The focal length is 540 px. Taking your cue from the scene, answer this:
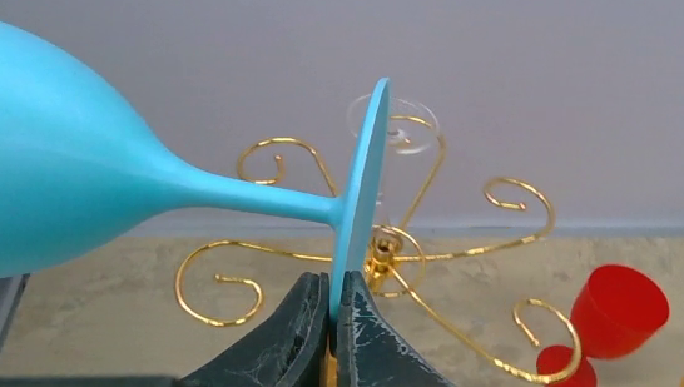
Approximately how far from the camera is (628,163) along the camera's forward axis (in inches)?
29.33

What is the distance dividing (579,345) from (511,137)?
26.8 centimetres

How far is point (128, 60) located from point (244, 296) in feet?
1.010

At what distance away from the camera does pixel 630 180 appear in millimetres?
774

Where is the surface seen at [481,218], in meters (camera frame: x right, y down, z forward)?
(0.211, 0.038, 0.804)

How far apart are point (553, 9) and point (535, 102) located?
12.4 cm

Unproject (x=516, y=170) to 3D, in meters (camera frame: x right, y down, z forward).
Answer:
(0.243, -0.031, 0.736)

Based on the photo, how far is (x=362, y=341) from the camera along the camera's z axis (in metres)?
0.093

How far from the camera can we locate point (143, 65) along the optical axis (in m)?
0.569

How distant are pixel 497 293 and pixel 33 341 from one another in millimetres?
570

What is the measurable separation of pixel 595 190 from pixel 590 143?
0.353ft

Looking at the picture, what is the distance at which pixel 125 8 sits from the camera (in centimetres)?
52.2

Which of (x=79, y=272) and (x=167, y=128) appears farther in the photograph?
(x=79, y=272)

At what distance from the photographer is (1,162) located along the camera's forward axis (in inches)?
4.96

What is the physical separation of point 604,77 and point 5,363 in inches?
29.61

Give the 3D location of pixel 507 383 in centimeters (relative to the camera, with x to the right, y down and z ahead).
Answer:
(19.8, 22.7, 63.3)

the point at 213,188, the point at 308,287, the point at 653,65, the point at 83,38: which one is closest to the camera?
the point at 308,287

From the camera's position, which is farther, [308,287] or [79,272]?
[79,272]

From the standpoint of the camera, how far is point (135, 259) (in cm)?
70.2

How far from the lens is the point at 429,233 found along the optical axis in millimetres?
792

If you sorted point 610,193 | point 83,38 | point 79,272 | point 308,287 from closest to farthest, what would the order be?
point 308,287 < point 83,38 < point 79,272 < point 610,193

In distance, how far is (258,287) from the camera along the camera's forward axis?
683 mm
